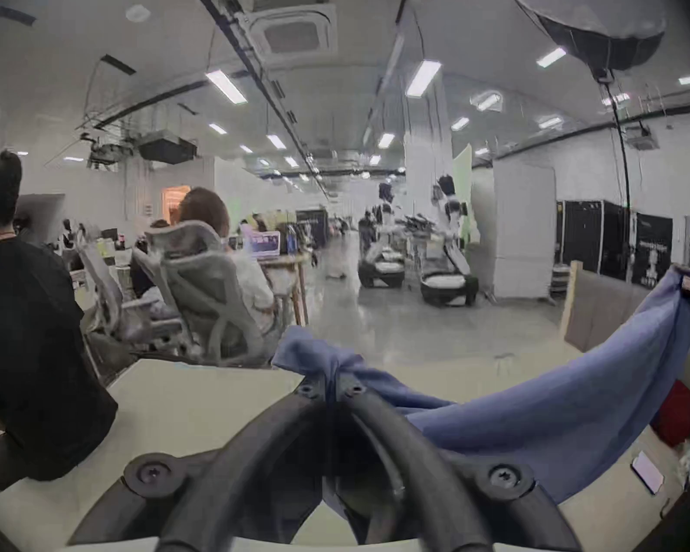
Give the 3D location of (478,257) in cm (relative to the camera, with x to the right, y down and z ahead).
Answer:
(189.8, -25.6, 318.8)

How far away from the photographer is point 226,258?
0.71 meters

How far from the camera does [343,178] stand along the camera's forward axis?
22.011 feet

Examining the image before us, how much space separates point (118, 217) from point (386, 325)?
6.89 m

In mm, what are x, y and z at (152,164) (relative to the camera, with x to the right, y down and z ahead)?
(-5150, -3021, 4878)

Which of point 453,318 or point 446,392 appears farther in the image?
point 453,318

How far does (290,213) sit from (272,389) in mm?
6680

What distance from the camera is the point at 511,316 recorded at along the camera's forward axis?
2446mm

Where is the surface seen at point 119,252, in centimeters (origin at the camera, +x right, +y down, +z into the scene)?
(-211.1, -20.8, 167.0)

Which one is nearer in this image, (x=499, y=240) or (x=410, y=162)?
(x=499, y=240)

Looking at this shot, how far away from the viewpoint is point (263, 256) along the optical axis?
5.926ft

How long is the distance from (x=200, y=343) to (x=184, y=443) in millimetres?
499

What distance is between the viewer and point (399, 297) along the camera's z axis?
3.23m

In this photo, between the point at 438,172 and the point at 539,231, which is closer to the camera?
the point at 539,231

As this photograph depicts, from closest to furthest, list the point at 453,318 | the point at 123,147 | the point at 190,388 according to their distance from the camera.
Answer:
the point at 190,388, the point at 453,318, the point at 123,147

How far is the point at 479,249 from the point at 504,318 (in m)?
1.14

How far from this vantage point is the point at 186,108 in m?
4.59

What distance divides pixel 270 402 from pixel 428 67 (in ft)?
14.39

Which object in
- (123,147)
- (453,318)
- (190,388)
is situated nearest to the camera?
(190,388)

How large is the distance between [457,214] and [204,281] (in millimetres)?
2636

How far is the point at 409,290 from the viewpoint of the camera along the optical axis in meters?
3.48

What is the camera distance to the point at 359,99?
543.7 centimetres

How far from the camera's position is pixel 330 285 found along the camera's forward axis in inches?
151.19
